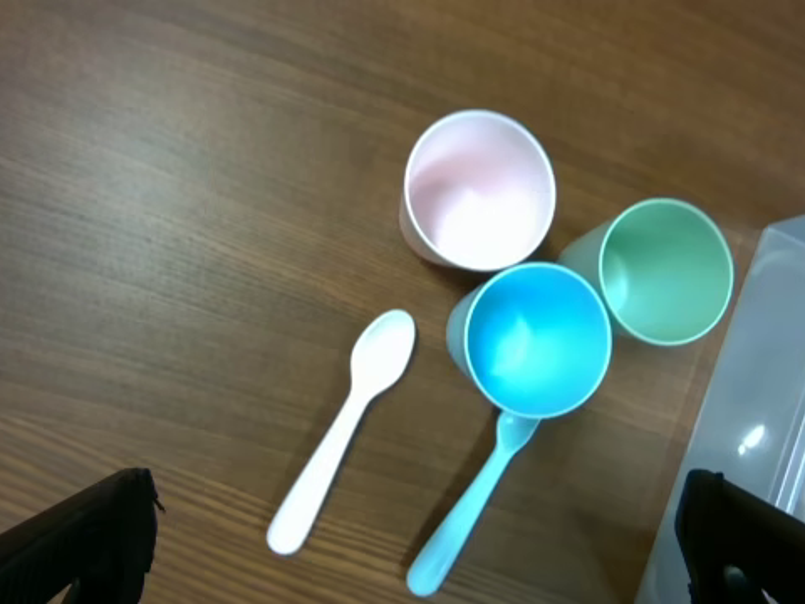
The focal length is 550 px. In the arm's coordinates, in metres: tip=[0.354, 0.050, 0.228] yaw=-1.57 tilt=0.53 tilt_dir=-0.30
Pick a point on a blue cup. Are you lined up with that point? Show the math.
Blue cup: at (529, 334)
Spot straight below the gripper: (352, 377)
Error right in the picture ≈ 0.110 m
Error up in the picture ≈ 0.026 m
Picture right, in the arm's axes = (cos(yaw), sin(yaw)) = (cos(-1.57), sin(-1.57)) = (0.001, -1.000)
Picture up, in the arm's axes = (-sin(yaw), cos(yaw)) = (1.000, 0.001)
Move = error right × picture right + error up × picture up = 0.110 × (0.001, -1.000) + 0.026 × (1.000, 0.001) = (0.026, -0.110) m
Goal = tip + move = (0.354, 0.050) + (0.026, -0.110) = (0.380, -0.060) m
Length of the move = √(0.026² + (-0.110)²) = 0.113 m
Lined up (within 0.02 m)? 0.113 ≥ 0.02, so no
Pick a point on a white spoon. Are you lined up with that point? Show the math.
White spoon: at (379, 351)
Spot straight below the gripper: (352, 377)
Error right in the picture ≈ 0.016 m
Error up in the picture ≈ 0.015 m
Picture right, in the arm's axes = (cos(yaw), sin(yaw)) = (cos(-1.57), sin(-1.57)) = (0.001, -1.000)
Picture up, in the arm's axes = (-sin(yaw), cos(yaw)) = (1.000, 0.001)
Move = error right × picture right + error up × picture up = 0.016 × (0.001, -1.000) + 0.015 × (1.000, 0.001) = (0.015, -0.016) m
Goal = tip + move = (0.354, 0.050) + (0.015, -0.016) = (0.369, 0.034) m
Length of the move = √(0.015² + (-0.016)²) = 0.022 m
Lined up (within 0.02 m)? 0.022 ≥ 0.02, so no
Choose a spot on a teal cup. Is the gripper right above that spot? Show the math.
Teal cup: at (651, 259)
Spot straight below the gripper: (352, 377)
Error right in the picture ≈ 0.184 m
Error up in the picture ≈ 0.074 m
Picture right, in the arm's axes = (cos(yaw), sin(yaw)) = (cos(-1.57), sin(-1.57)) = (0.001, -1.000)
Picture up, in the arm's axes = (-sin(yaw), cos(yaw)) = (1.000, 0.001)
Move = error right × picture right + error up × picture up = 0.184 × (0.001, -1.000) + 0.074 × (1.000, 0.001) = (0.074, -0.184) m
Goal = tip + move = (0.354, 0.050) + (0.074, -0.184) = (0.428, -0.134) m
Length of the move = √(0.074² + (-0.184)²) = 0.198 m
Lined up (within 0.02 m)? 0.198 ≥ 0.02, so no
